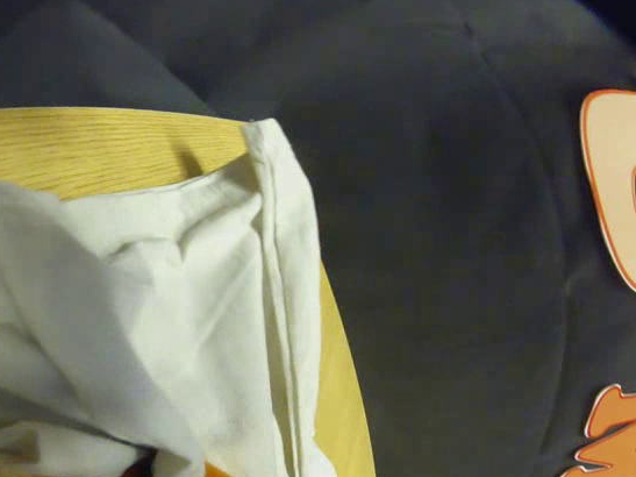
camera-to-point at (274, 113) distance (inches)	19
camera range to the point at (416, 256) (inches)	20
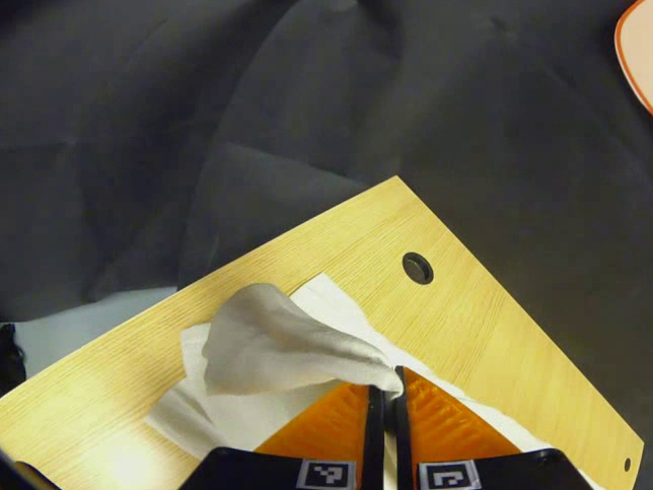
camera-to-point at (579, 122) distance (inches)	12
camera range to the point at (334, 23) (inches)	15
